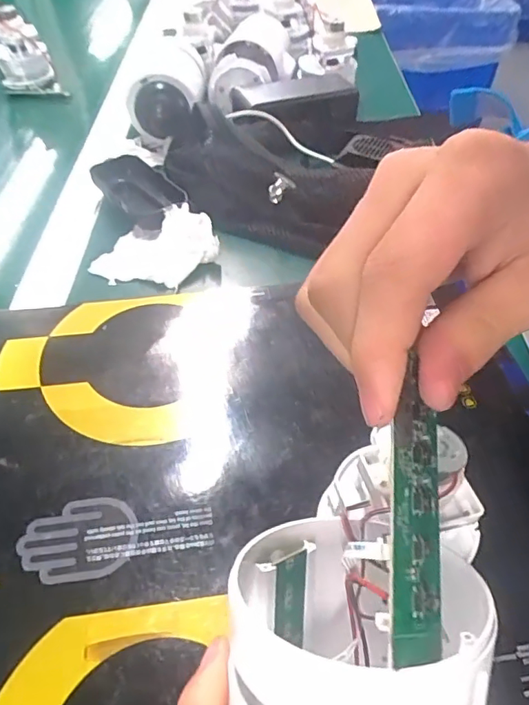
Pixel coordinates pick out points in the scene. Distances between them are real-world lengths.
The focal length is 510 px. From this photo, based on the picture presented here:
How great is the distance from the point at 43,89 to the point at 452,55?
4.345ft

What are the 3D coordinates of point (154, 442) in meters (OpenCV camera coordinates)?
(-0.066, 0.054, 0.310)

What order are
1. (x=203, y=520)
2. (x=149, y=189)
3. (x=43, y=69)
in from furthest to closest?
(x=43, y=69) > (x=149, y=189) > (x=203, y=520)

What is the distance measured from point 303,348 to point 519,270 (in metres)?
0.22

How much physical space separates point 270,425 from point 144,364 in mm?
98

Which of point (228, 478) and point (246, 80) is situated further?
point (246, 80)

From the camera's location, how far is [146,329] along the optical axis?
14.60 inches

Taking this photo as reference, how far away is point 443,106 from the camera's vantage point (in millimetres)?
1494

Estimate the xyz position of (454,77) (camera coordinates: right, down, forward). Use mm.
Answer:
(573, -828, 1544)

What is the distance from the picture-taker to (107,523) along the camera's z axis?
276 mm

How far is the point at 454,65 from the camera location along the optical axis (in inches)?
60.41

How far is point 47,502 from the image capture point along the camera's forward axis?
281 mm

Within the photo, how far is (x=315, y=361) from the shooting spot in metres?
0.36

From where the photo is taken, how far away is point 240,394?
0.34 meters

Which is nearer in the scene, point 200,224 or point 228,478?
point 228,478

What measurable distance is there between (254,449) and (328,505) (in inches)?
2.53

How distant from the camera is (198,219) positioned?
16.92 inches

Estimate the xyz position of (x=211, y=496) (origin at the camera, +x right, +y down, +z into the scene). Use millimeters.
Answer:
(-30, 81, 288)

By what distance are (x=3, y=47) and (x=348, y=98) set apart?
39.7cm

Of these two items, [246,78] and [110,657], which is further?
[246,78]

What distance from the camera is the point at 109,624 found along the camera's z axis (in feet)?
0.80

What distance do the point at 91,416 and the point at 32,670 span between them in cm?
13.7

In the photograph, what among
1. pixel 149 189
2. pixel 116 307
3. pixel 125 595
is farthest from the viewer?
pixel 149 189
